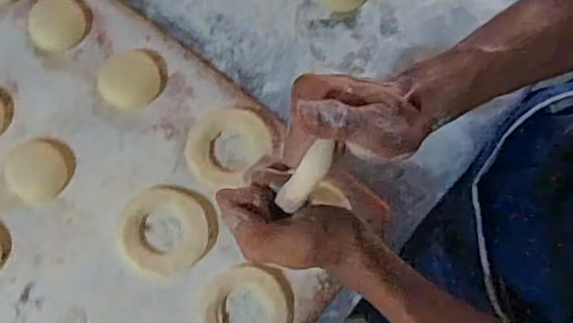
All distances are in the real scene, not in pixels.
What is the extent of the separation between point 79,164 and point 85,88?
0.072 metres

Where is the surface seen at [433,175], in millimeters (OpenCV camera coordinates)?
(132, 14, 534)

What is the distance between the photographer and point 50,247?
1.572ft

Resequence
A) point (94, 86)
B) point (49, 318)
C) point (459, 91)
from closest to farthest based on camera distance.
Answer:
point (459, 91), point (49, 318), point (94, 86)

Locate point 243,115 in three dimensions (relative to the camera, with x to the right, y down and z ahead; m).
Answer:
(-0.039, -0.042, 0.520)

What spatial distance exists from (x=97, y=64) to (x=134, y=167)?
0.106m

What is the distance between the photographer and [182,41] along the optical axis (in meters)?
0.541

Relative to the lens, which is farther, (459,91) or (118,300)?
(118,300)

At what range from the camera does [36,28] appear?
20.57 inches

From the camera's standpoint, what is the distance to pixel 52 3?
0.530 m

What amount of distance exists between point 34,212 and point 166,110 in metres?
0.150

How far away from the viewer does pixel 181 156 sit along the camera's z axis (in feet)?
1.675

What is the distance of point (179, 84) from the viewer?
1.722ft

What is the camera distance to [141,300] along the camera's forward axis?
0.474 metres

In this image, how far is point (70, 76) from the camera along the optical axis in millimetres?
515

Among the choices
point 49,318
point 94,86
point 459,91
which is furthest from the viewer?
point 94,86

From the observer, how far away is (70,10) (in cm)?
53.0

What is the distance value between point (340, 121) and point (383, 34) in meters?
0.267

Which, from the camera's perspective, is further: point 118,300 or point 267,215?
point 118,300

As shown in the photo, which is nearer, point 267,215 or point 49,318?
point 267,215

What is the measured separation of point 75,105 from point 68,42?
63mm

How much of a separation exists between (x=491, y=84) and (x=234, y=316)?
268mm

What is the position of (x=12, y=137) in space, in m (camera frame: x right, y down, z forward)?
(-0.248, -0.022, 0.494)
